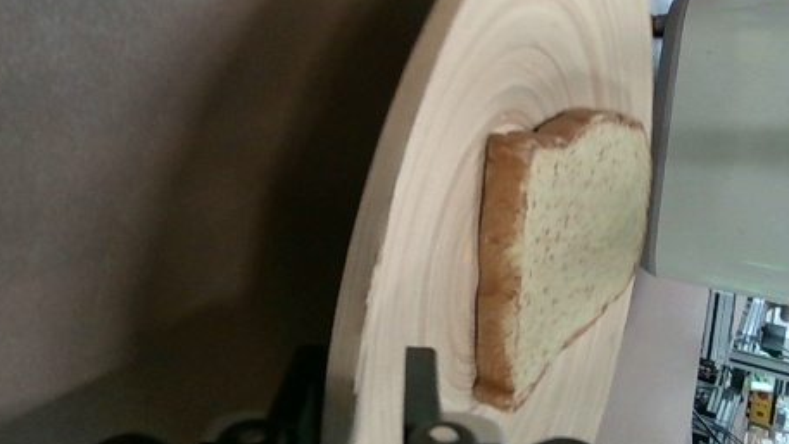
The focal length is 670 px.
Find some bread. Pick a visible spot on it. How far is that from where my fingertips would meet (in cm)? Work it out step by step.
Where the fingertips would meet: at (365, 412), depth ≈ 16.4 cm
Bread: at (567, 246), depth ≈ 28.0 cm
Ahead = object depth - fingertip depth = 28.0 - 16.4 = 11.6 cm
Right of the fingertips ≈ 7.7 cm
Down from the fingertips ≈ -2.6 cm
Total distance = sqrt(ahead^2 + right^2 + down^2) = sqrt(11.6^2 + 7.7^2 + (-2.6)^2) = 14.2 cm
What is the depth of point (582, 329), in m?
0.319
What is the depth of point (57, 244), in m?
0.129
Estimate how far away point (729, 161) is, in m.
0.521
